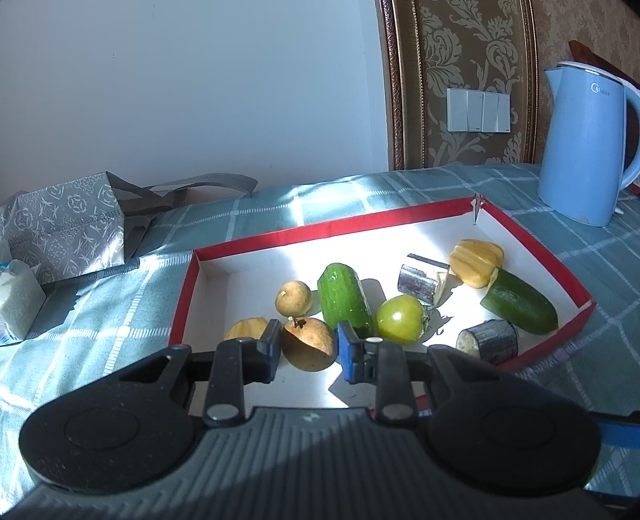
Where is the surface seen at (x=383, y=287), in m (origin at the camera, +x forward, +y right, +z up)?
(0.245, 0.061, -0.029)

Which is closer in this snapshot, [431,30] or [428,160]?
[431,30]

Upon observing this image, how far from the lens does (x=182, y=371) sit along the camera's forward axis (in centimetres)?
7.8

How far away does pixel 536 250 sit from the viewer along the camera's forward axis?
0.718 ft

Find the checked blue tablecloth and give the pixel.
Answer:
(580,360)

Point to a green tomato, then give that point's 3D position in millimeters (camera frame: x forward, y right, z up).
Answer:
[400, 318], at (180, 57, -41)

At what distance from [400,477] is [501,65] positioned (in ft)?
2.337

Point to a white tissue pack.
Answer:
[16,296]

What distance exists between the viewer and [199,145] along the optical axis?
1.813ft

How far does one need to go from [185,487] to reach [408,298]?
17.3 centimetres

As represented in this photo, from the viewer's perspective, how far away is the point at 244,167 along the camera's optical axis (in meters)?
0.590

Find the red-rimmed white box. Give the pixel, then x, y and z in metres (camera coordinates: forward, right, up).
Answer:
[320, 230], at (0.290, 0.009, 0.023)

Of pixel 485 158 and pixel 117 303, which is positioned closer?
pixel 117 303

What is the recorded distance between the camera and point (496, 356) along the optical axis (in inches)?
5.64

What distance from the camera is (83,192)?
27.6 cm

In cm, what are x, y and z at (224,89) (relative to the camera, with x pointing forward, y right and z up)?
(50.1, -16.9, 31.9)

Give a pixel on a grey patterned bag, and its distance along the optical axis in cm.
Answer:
(64,228), 29.4 cm

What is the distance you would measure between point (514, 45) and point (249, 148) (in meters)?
0.642

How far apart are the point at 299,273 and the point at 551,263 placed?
234 millimetres

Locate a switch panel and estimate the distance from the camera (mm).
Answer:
(478, 110), 488 mm

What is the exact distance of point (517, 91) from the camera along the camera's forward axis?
473 millimetres

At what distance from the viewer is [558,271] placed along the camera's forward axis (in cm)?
19.0

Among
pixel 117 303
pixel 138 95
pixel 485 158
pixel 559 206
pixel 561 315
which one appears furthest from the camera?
pixel 485 158
